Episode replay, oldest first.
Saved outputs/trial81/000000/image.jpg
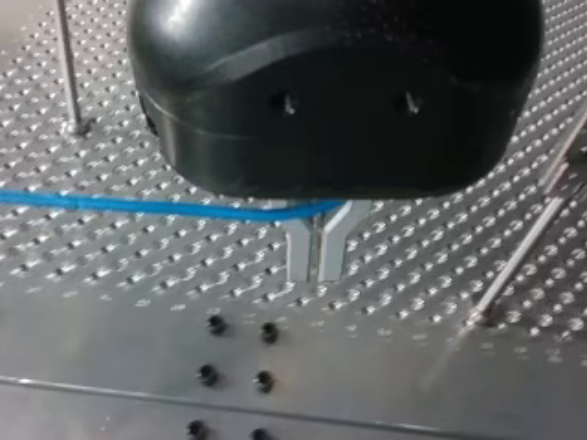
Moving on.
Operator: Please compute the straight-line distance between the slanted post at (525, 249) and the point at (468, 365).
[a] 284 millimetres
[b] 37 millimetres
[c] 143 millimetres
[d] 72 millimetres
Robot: d
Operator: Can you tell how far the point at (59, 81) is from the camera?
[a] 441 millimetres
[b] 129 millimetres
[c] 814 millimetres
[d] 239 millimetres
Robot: a
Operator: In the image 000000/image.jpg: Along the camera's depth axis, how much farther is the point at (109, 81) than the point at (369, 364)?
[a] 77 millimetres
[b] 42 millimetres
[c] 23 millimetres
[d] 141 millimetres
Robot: d
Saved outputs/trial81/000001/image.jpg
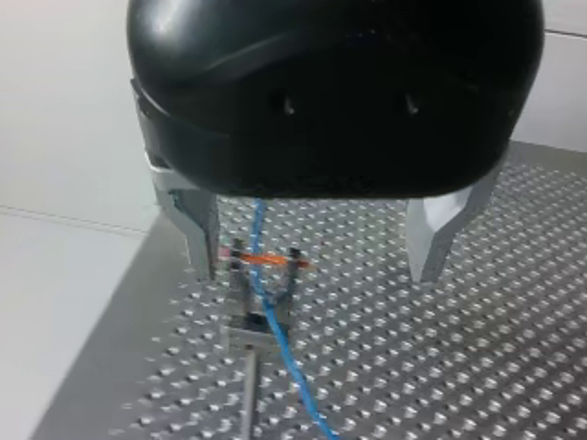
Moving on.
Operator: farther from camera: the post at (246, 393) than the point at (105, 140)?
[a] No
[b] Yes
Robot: a
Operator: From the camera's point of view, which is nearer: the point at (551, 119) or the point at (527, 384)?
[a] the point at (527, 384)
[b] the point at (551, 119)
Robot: a
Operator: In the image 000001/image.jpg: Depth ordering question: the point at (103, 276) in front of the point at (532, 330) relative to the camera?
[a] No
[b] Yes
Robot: a
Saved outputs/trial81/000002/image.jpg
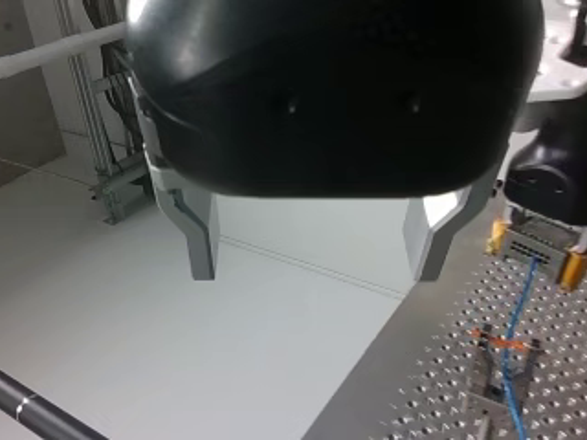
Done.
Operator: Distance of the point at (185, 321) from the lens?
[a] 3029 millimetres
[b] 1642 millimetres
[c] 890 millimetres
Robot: b
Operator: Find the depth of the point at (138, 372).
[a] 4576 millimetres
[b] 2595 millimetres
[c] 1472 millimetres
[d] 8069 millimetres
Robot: c
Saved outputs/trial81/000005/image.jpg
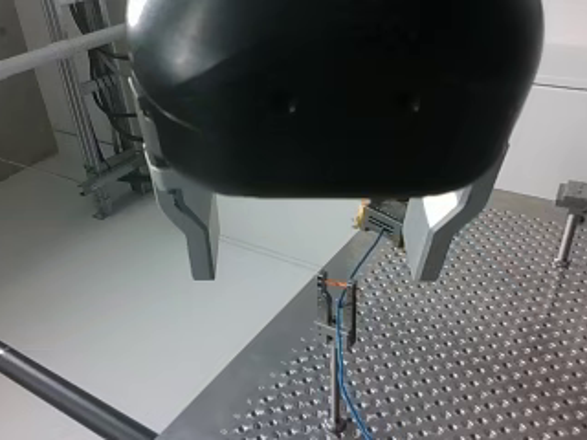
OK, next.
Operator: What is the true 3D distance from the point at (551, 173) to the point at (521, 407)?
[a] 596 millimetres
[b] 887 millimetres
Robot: b
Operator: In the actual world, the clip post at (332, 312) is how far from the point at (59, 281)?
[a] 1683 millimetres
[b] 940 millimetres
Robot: a
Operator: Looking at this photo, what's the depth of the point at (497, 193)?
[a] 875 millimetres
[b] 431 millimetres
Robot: a
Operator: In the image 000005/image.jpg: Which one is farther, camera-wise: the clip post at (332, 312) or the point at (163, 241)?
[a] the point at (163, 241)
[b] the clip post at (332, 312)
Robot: a
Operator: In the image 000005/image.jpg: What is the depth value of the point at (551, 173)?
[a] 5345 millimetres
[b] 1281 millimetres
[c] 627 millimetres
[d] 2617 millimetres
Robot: b
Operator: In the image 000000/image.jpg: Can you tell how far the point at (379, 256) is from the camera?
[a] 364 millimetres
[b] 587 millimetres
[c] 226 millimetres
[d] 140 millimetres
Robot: a
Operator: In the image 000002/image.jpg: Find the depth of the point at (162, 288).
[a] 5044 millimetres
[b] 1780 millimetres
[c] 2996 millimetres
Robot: b
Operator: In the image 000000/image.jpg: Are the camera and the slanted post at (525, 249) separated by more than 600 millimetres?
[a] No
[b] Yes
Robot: a
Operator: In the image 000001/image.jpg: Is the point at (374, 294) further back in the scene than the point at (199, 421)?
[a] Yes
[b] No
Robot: a
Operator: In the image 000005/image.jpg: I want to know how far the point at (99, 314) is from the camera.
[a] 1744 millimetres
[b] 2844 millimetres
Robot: a
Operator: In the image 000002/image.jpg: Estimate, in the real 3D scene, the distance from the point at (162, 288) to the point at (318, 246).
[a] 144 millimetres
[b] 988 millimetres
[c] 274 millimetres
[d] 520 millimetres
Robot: d
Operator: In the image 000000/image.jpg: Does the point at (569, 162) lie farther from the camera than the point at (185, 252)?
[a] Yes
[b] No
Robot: b
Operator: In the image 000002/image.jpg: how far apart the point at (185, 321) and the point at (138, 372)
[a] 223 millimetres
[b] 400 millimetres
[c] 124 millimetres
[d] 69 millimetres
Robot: a
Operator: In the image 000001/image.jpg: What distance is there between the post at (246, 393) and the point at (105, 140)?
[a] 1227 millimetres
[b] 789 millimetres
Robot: a
